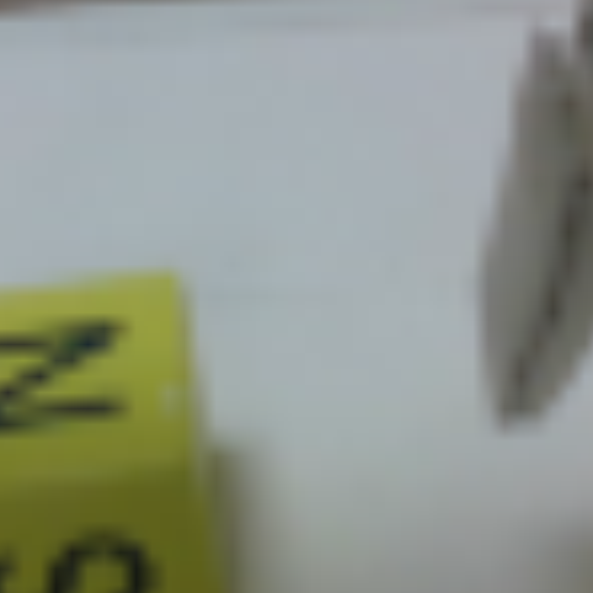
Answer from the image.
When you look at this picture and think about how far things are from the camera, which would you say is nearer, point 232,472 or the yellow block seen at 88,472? the yellow block seen at 88,472
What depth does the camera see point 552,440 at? 23.6cm
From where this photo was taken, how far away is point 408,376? 24.8cm
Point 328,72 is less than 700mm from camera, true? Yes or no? yes
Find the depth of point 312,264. 26.8cm
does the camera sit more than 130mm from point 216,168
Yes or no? yes
